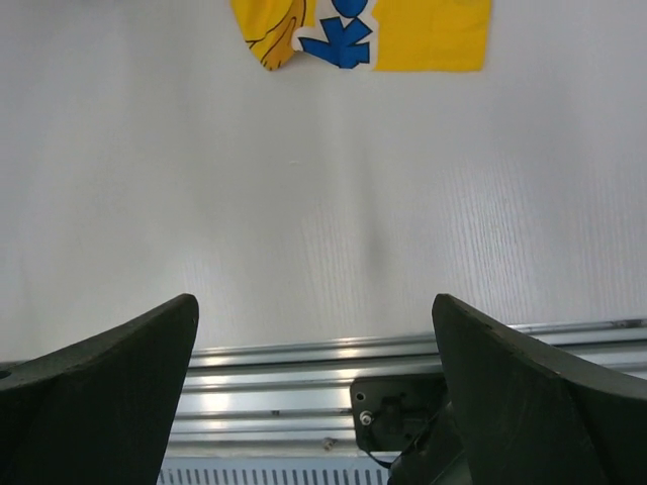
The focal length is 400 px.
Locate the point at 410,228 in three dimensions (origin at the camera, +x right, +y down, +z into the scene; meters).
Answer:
(0.079, -0.016, 0.359)

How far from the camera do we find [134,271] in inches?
16.56

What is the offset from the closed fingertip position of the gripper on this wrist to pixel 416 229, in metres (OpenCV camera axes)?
(0.088, -0.035, 0.210)

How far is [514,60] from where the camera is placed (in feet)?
1.084

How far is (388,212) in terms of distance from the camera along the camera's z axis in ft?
1.188

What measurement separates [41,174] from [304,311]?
1.084 ft

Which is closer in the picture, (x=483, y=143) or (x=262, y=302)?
(x=483, y=143)

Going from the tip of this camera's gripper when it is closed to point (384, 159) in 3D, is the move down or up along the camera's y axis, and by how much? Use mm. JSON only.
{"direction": "up", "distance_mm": 99}

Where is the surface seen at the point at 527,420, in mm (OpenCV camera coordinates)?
(43, 37, 83)

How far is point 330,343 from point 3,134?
0.430m

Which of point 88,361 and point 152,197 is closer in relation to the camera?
point 88,361

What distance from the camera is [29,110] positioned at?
430 mm

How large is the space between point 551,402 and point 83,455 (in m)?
0.092

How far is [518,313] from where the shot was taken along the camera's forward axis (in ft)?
1.140

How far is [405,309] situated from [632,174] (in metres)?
0.217

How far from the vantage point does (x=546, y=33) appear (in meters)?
0.324

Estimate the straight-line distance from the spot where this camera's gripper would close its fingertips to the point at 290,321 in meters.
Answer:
0.249

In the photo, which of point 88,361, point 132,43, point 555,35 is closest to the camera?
point 88,361

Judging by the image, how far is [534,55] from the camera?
0.327m

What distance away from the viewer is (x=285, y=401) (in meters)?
0.400

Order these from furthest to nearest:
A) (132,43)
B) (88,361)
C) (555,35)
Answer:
(132,43) → (555,35) → (88,361)

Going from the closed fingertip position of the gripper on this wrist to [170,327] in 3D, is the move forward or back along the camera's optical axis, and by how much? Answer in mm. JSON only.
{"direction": "back", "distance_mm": 27}

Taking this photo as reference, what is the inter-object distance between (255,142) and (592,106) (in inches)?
11.57

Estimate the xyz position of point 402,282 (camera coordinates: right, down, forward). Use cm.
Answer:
(7.3, 3.3, 36.5)

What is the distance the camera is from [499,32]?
0.331m

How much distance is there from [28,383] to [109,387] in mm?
21

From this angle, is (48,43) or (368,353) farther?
(48,43)
